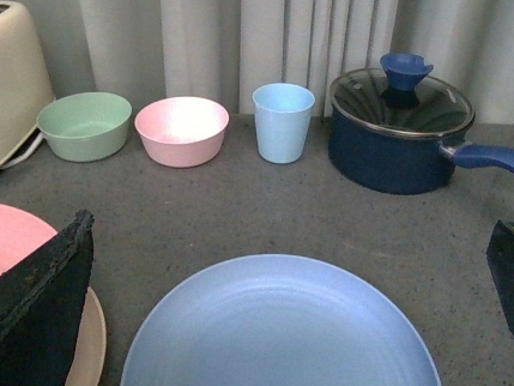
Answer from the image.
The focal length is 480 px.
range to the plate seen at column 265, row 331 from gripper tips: 32.1 cm
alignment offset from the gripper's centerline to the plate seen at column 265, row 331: 0.5 cm right, then 26.9 cm down
